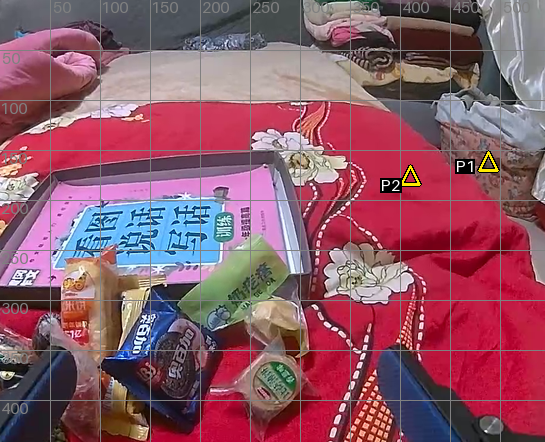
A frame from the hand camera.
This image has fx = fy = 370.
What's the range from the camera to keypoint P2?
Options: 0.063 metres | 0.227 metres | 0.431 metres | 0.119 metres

0.431 metres

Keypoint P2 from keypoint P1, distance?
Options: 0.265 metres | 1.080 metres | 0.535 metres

1.080 metres

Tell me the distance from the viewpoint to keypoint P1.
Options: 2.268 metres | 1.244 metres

1.244 metres

